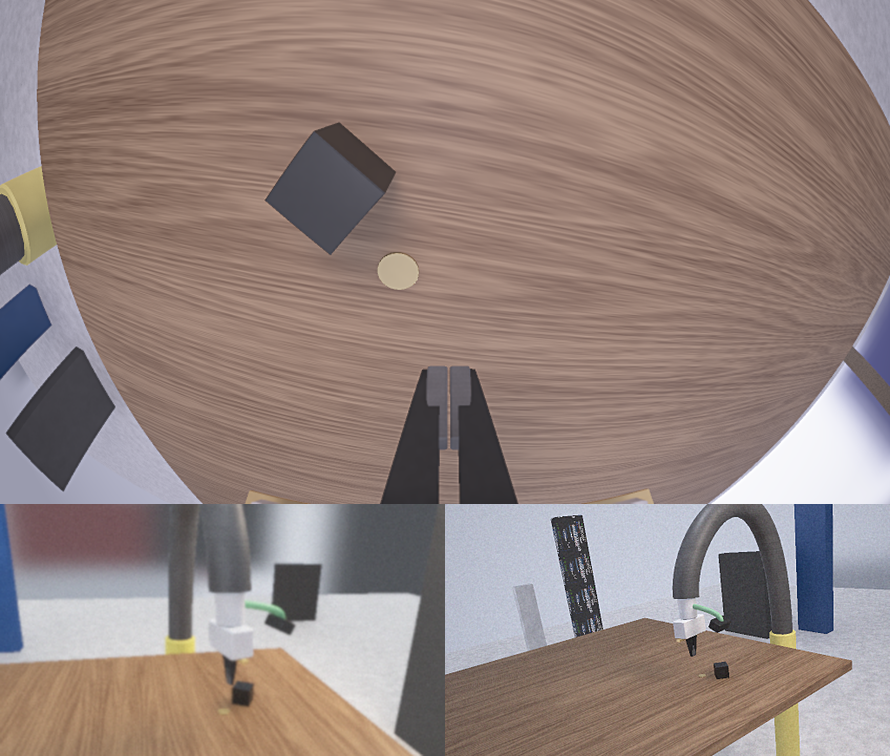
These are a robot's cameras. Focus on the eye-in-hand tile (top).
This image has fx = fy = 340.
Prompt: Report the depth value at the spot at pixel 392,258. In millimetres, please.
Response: 175 millimetres

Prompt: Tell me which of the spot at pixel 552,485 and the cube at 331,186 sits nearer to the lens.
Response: the cube at 331,186

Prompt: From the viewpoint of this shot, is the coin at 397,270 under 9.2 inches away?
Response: yes

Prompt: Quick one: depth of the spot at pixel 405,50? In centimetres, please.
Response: 13.2 centimetres

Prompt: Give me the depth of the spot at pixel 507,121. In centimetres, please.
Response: 14.7 centimetres

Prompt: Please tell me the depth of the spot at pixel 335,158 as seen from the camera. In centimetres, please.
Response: 11.8 centimetres

